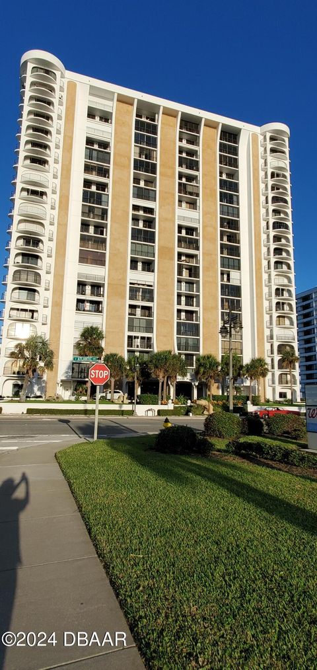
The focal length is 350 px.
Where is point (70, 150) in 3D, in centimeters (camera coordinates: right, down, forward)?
(-1434, -3002, 5709)

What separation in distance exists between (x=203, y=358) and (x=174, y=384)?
6.09 m

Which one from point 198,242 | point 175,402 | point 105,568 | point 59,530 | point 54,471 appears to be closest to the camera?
point 105,568

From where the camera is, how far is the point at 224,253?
64.4 meters

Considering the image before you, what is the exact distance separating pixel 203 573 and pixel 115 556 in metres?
1.07

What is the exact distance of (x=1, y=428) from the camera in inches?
828

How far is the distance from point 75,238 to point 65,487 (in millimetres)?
52441

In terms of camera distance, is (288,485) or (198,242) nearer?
(288,485)

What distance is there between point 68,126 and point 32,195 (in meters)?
14.8

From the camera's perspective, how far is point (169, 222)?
2405 inches

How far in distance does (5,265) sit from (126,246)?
61.2 feet

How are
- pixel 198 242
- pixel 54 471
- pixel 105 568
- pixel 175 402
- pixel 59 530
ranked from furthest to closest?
pixel 198 242 → pixel 175 402 → pixel 54 471 → pixel 59 530 → pixel 105 568

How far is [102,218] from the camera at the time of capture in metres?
57.8

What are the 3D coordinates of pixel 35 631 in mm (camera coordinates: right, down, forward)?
(-1002, 2422, 2871)

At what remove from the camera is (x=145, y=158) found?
207 ft

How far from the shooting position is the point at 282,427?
17438mm

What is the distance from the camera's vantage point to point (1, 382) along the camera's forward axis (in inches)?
1889

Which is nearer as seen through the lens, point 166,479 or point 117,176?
point 166,479

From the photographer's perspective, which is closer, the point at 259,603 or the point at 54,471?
the point at 259,603

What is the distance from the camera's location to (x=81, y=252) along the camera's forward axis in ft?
182

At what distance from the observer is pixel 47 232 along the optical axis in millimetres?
53594

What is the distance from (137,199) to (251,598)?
62.7 meters

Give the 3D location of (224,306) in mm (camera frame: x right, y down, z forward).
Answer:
(11762, -5091, 62219)
